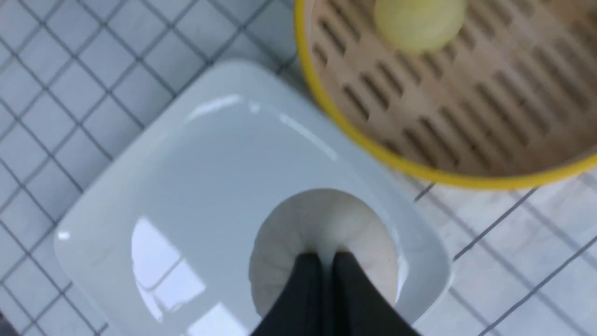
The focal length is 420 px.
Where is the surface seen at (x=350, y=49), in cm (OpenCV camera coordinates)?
(3.6, -8.4, 29.1)

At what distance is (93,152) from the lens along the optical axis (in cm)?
36.0

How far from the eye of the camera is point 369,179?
29.4cm

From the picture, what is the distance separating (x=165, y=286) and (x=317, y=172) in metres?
0.150

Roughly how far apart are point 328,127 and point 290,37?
0.279ft

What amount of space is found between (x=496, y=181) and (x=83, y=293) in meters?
0.303

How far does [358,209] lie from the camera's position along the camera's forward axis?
127mm

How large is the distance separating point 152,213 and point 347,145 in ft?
0.539

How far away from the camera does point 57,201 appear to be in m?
0.365

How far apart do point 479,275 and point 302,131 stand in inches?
6.16

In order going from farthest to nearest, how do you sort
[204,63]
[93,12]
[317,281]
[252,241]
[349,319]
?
[93,12] → [204,63] → [252,241] → [317,281] → [349,319]

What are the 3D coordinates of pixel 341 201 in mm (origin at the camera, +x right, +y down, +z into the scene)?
(13, 9, 128)

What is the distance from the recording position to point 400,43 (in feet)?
0.890

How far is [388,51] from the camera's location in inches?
11.29

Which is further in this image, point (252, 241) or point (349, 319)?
point (252, 241)

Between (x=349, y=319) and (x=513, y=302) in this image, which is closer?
(x=349, y=319)

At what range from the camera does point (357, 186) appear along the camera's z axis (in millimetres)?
298

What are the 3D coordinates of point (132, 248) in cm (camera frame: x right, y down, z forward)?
(-13.3, 6.1, 34.0)

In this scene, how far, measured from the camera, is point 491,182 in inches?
9.02

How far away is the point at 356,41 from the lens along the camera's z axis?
0.955 feet

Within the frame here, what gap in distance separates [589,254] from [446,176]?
121 mm

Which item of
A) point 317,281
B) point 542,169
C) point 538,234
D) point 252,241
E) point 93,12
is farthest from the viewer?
point 93,12

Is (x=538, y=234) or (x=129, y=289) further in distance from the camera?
(x=129, y=289)
